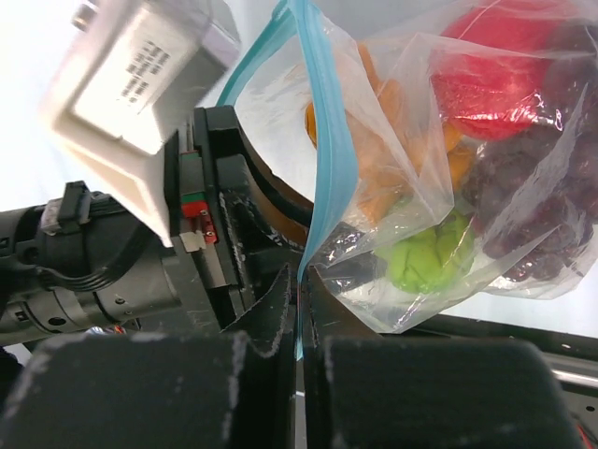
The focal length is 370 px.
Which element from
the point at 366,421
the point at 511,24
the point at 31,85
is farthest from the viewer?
the point at 31,85

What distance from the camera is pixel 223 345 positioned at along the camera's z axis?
33 mm

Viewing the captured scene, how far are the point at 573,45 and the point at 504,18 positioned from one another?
0.123ft

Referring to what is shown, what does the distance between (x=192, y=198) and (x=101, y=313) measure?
2.87 inches

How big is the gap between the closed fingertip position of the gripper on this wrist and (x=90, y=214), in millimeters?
88

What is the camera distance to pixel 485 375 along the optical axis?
0.031 metres

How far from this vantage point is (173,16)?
88 millimetres

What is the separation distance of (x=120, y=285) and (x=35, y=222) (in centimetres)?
4.7

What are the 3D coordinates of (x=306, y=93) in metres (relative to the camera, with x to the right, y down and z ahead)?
(0.008, -0.114, 0.301)

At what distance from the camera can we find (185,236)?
0.435 feet

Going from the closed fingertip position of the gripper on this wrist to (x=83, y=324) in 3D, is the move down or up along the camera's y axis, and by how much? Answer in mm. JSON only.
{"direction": "down", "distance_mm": 25}

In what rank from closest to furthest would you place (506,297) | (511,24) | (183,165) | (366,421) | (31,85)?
(366,421) → (183,165) → (511,24) → (506,297) → (31,85)

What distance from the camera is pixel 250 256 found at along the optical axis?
156mm

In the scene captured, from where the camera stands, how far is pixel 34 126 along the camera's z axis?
460mm

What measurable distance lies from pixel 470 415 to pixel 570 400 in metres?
0.395

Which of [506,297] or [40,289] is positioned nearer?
[40,289]

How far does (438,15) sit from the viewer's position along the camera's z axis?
0.237 m

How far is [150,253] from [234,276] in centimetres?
3.6

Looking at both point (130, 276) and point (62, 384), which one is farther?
point (130, 276)

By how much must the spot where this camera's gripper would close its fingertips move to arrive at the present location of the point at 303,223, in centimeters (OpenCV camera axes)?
(0.5, -2.0, 2.8)

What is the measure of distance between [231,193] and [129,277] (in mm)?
60

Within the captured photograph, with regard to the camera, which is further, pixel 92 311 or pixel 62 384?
pixel 92 311

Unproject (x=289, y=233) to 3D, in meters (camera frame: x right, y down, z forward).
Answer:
(-0.003, 0.002, 0.159)

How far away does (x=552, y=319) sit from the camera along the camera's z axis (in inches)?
11.73

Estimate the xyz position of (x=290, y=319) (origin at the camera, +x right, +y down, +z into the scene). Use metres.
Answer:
(-0.001, 0.022, 0.089)

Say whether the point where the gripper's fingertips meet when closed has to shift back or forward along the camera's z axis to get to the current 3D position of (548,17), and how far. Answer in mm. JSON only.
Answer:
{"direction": "forward", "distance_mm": 30}

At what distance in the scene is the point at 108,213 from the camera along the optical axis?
151 mm
